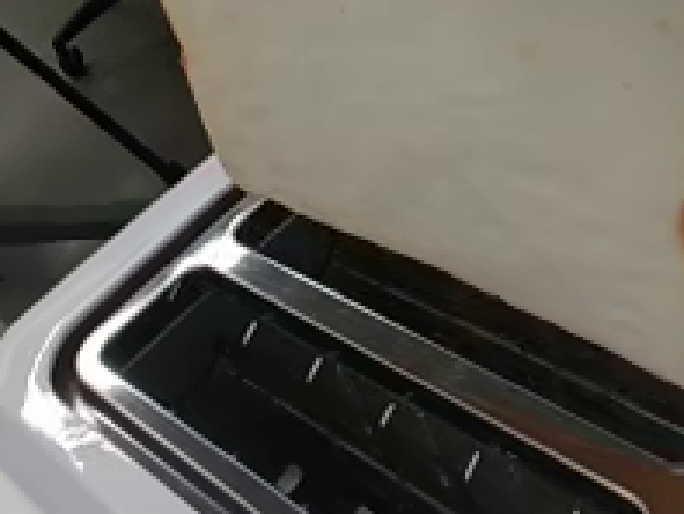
How far away from the viewer does the spot at [470, 425] sit?
[A] 23 centimetres
[B] 43 centimetres
A
Estimate depth: the spot at [130, 338].
[A] 95 centimetres
[B] 51 centimetres
[C] 27 centimetres
C
Check if the spot at [50, 435] is closer to camera than the spot at [154, 133].
[A] No
[B] Yes
B
I need to know which is nearer the camera, the spot at [98, 171] or the spot at [85, 428].
[A] the spot at [85, 428]
[B] the spot at [98, 171]
A
How far back from the lens is the spot at [234, 303]?
[A] 16 centimetres
[B] 28 centimetres
B
Could you tell me how far apart the spot at [130, 338] and the spot at [234, 303] really are? A rough figure will do.
3 centimetres
